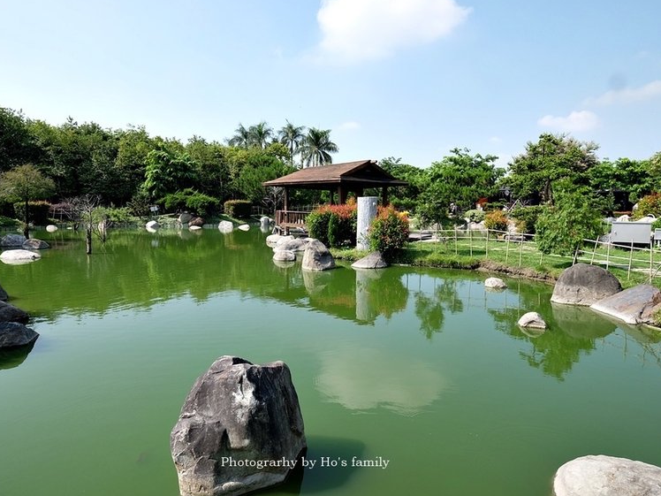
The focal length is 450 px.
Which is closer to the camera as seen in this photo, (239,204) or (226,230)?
(226,230)

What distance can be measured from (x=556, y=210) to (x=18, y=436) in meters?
15.1

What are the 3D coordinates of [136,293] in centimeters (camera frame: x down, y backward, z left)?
(123, -1211, 522)

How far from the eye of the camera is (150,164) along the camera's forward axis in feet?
119

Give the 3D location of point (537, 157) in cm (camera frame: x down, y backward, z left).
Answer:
(-490, -2495, -1123)

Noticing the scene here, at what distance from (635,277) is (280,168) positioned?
97.6 feet

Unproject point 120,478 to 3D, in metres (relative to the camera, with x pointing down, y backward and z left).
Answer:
(2.22, -4.34, 2.02)

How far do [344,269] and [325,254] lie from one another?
89 centimetres

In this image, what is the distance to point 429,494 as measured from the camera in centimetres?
423

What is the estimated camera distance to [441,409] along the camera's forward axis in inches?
230

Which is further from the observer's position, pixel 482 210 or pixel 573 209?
pixel 482 210

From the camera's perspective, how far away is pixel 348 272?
15.7 metres

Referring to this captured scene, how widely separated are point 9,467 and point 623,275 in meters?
13.5

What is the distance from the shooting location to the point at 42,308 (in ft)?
34.1

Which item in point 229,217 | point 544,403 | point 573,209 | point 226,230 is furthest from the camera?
point 229,217

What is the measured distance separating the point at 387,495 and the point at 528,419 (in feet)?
7.93

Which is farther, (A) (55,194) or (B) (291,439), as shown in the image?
(A) (55,194)

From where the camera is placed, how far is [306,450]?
4750 millimetres

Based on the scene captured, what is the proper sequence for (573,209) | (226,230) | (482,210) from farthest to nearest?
(226,230) > (482,210) > (573,209)

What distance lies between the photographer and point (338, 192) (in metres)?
21.6

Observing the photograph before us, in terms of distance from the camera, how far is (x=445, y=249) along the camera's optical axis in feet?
58.0

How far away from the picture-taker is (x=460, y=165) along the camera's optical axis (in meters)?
28.6

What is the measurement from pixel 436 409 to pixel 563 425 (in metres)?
1.48
